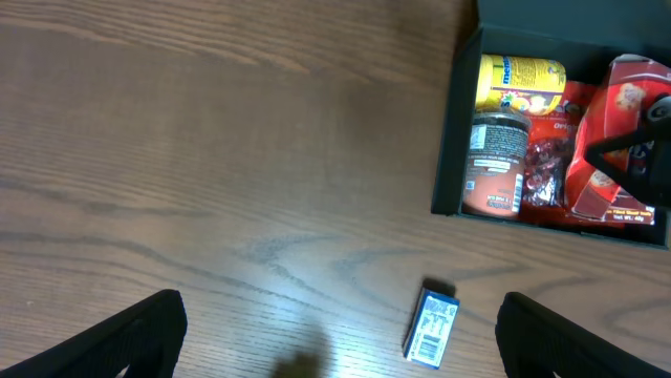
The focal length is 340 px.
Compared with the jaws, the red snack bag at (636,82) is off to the right.
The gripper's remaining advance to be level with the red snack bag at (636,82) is 238 mm.
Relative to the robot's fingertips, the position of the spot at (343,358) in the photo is lower.
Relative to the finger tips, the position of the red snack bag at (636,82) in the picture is higher.
